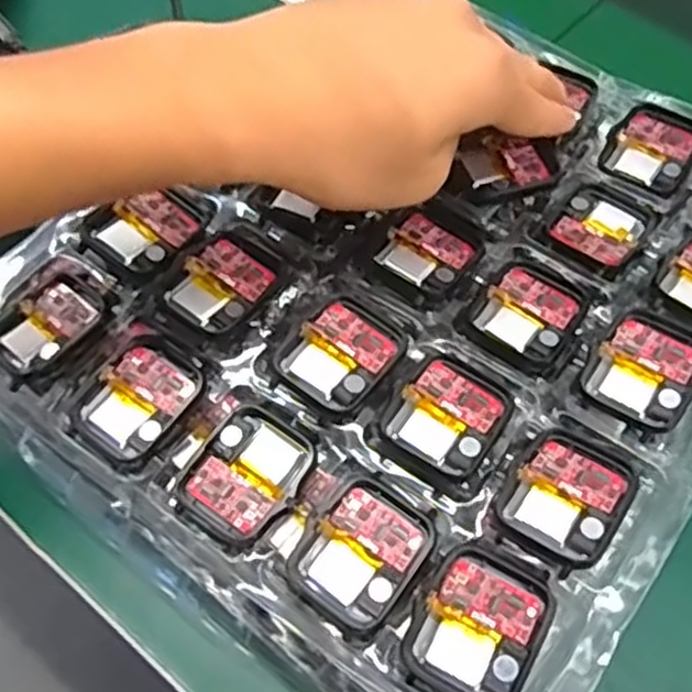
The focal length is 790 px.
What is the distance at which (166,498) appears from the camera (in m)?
0.274

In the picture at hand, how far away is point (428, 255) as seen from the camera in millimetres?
311

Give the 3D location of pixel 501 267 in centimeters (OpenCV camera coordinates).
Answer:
(6.1, -3.1, 30.8)

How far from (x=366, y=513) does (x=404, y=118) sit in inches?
5.21

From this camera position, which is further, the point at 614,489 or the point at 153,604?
the point at 153,604

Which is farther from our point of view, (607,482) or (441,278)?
(441,278)

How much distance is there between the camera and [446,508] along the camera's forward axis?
259mm

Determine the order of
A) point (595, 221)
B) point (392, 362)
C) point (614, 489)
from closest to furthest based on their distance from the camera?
point (614, 489) → point (392, 362) → point (595, 221)

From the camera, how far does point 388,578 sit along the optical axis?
0.827ft

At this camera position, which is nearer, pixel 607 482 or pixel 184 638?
pixel 607 482

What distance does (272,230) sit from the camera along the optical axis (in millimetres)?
319

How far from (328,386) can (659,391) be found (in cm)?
11.7

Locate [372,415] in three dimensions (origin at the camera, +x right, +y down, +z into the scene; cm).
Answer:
(0.9, 2.4, 27.4)

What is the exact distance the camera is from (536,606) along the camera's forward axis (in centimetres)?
23.7

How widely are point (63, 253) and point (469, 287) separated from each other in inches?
6.46

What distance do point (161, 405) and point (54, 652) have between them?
765mm

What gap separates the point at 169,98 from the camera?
0.243m

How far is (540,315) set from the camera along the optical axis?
0.975ft

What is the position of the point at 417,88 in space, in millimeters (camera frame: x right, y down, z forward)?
(24, -86, 263)

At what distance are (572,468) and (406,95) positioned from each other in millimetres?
136

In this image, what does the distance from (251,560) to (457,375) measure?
9.4 cm

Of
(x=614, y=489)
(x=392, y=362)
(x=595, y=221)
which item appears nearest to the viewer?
(x=614, y=489)

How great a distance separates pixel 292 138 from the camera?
25.6cm
